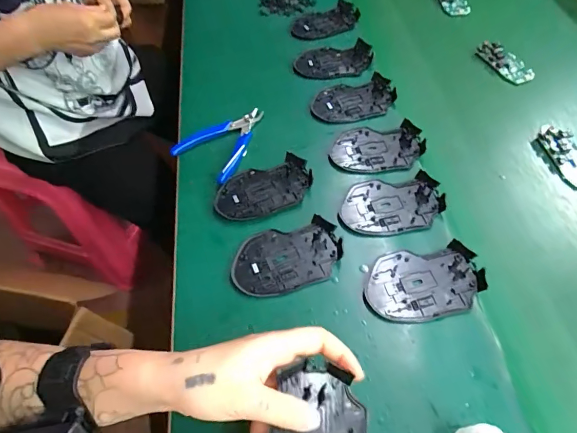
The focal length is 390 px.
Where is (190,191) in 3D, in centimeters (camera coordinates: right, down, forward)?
(-11.7, -3.0, 46.2)

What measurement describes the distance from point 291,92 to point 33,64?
1.422ft

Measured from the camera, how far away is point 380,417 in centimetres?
32.9

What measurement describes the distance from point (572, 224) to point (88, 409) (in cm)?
50.7

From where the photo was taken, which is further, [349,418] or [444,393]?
[444,393]

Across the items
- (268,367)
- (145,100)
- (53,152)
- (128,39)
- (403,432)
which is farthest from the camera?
(128,39)

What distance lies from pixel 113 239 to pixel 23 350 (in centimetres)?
76.6

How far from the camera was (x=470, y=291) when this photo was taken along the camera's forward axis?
1.252 ft

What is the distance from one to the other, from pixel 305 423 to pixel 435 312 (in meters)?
0.175

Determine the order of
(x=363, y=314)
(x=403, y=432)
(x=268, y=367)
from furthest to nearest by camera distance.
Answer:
1. (x=363, y=314)
2. (x=403, y=432)
3. (x=268, y=367)

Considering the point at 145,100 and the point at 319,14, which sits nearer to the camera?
the point at 319,14

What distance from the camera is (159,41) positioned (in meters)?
0.958

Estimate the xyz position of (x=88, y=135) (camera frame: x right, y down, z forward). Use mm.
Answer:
(-393, -160, 763)

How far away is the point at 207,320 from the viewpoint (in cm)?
37.8

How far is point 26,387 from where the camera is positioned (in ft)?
0.996

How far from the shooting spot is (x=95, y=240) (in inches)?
41.17

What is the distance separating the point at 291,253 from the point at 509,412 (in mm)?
239

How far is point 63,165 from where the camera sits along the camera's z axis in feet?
2.467

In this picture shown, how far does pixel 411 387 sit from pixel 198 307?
0.693 ft

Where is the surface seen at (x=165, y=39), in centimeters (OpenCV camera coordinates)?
(-30.3, -43.5, 95.6)

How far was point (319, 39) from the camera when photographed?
0.630 metres

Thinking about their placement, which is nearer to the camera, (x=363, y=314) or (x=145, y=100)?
(x=363, y=314)

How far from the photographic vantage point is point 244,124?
20.38 inches
